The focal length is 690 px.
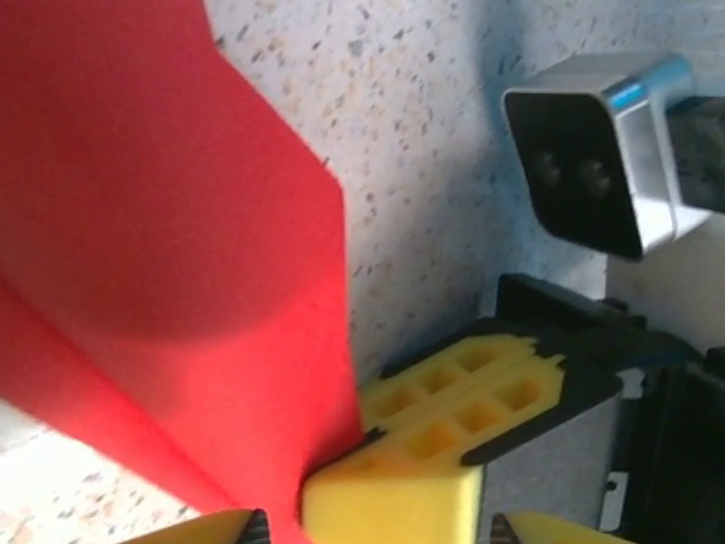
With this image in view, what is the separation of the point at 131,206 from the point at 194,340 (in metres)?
0.026

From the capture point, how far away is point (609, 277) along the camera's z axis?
190 mm

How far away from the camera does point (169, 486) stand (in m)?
0.128

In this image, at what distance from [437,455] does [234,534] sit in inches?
2.65

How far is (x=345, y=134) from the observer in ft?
0.482

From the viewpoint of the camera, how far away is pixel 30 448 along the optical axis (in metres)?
0.106

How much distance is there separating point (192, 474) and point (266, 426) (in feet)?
0.055

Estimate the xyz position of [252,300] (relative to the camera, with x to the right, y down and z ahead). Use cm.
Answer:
(-2.0, 0.5, 12.5)

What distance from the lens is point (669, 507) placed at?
0.513 ft

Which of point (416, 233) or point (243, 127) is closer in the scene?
point (243, 127)

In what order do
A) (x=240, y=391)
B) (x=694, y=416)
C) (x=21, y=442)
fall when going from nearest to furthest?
(x=21, y=442) < (x=240, y=391) < (x=694, y=416)

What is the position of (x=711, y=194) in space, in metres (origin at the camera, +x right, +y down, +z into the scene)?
(0.072, -0.016, 0.141)

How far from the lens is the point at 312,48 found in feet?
0.439

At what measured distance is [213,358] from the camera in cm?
12.2

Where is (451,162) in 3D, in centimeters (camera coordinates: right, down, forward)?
(2.3, -2.9, 18.2)

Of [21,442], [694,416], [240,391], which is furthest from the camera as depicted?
[694,416]

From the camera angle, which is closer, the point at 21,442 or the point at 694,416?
the point at 21,442

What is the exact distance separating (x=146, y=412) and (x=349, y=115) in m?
0.073

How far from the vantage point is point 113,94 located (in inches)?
3.99

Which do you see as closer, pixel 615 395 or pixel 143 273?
pixel 143 273

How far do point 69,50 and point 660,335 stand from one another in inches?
5.93

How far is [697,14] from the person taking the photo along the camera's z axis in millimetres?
318

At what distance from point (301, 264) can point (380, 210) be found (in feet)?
0.120
